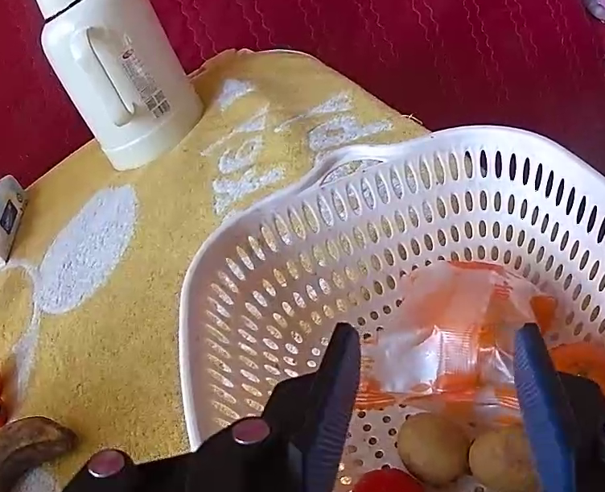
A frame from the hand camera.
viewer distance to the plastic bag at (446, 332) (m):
0.163
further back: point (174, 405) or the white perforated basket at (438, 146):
point (174, 405)
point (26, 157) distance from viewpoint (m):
0.849
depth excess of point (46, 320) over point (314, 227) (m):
0.157
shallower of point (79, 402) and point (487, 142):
point (487, 142)
